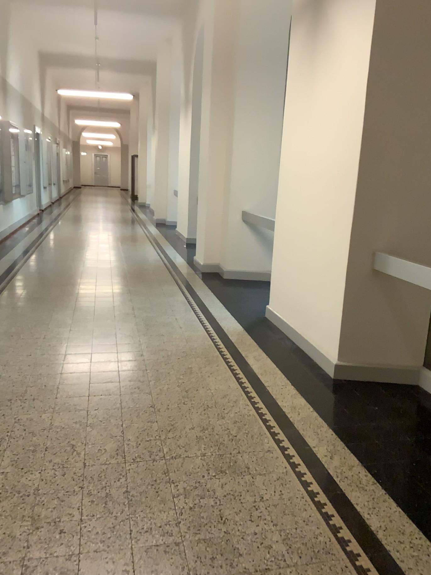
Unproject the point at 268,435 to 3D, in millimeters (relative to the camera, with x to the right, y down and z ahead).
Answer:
(300, 841, 2874)

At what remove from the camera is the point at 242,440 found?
2810 mm

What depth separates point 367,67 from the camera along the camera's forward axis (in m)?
3.26

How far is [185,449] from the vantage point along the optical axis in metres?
2.69

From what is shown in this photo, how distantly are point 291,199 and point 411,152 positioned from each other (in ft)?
4.40

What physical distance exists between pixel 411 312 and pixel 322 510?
1.84 meters

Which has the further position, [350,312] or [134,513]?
[350,312]

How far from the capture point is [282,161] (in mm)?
4638

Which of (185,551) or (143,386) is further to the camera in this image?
(143,386)

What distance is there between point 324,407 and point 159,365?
1.28 meters

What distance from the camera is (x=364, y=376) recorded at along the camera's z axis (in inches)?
145

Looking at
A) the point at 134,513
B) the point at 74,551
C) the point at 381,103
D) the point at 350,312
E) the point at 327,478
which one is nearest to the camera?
the point at 74,551

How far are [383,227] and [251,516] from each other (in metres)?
2.16

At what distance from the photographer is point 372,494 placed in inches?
93.3

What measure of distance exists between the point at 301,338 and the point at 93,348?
1.77 meters

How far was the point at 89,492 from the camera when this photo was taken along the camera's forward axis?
2305mm

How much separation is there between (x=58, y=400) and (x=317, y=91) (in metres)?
3.05

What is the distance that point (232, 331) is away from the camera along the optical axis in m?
4.66

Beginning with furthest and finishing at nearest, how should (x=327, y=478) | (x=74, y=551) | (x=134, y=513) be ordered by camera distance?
1. (x=327, y=478)
2. (x=134, y=513)
3. (x=74, y=551)

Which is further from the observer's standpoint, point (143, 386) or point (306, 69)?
point (306, 69)

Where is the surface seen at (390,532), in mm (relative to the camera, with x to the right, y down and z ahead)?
(735, 1026, 2119)

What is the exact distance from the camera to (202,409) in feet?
10.4

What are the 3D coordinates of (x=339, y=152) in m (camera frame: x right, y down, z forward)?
(0.91, -0.99, 3.70)
